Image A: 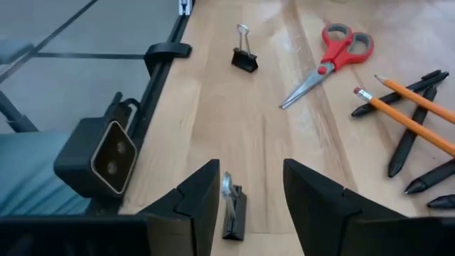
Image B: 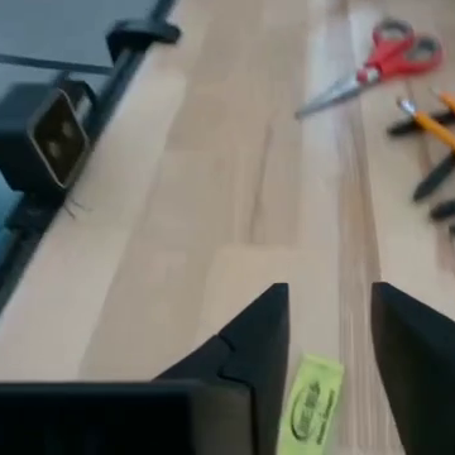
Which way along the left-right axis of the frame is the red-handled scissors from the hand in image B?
Right.

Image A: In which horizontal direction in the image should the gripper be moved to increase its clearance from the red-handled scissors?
Left.

